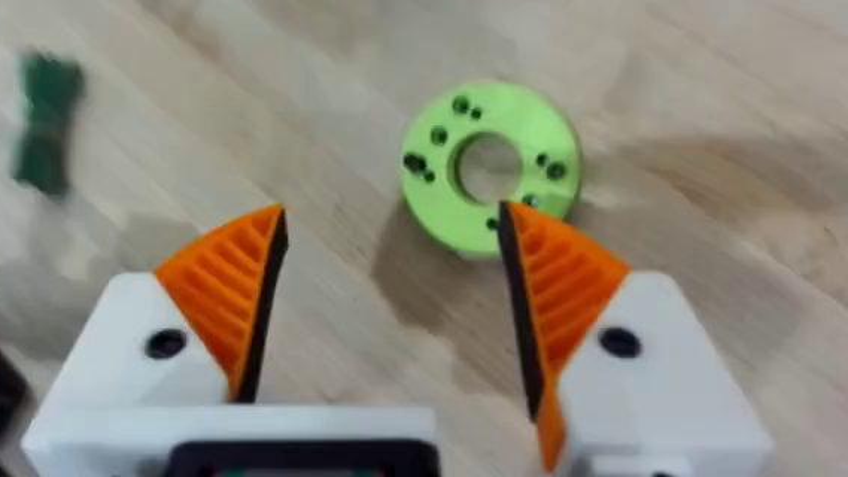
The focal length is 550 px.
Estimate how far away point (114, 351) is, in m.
0.13
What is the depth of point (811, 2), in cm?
24.8
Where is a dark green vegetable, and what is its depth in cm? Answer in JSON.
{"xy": [48, 136], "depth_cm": 38.2}
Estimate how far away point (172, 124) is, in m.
0.37
